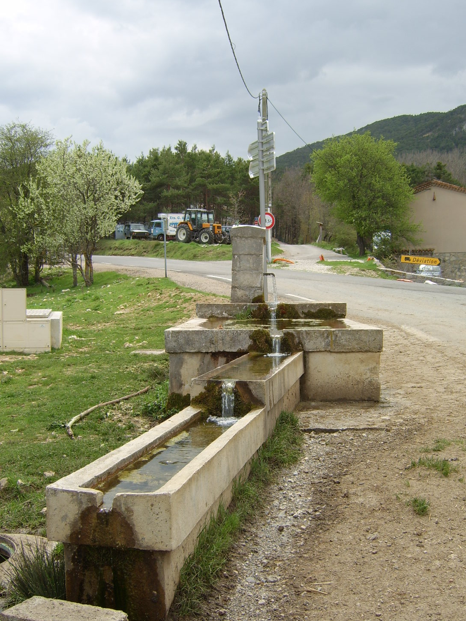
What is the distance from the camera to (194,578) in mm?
3317

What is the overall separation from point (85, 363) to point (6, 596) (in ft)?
24.2

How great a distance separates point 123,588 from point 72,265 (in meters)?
27.6

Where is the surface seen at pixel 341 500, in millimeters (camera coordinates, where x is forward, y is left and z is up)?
(4504, -836, -1467)

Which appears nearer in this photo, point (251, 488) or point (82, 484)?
point (82, 484)

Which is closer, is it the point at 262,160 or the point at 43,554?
the point at 43,554

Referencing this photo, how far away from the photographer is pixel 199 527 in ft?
11.8

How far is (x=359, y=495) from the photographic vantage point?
14.9ft

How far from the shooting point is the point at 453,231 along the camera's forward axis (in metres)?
41.5

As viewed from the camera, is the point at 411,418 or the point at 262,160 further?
the point at 262,160

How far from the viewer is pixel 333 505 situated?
4.44 meters

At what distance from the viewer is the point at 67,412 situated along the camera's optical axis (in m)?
7.43

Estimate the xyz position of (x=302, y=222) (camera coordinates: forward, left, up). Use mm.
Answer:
(73505, -8675, 11056)

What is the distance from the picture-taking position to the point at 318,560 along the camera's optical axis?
3.71 meters

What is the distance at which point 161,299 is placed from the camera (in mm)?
18002

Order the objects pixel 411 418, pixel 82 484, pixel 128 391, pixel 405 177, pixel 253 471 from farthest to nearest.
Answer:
pixel 405 177 → pixel 128 391 → pixel 411 418 → pixel 253 471 → pixel 82 484

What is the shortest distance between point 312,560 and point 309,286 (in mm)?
17001

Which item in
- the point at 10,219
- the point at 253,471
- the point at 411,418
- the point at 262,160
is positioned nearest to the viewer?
the point at 253,471

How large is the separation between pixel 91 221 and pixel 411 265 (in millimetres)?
20781

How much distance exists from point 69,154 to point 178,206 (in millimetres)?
35401

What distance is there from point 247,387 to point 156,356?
5.64 meters

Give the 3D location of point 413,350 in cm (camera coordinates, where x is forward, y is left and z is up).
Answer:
(970, -298, -67)

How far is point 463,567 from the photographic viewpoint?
11.4 ft
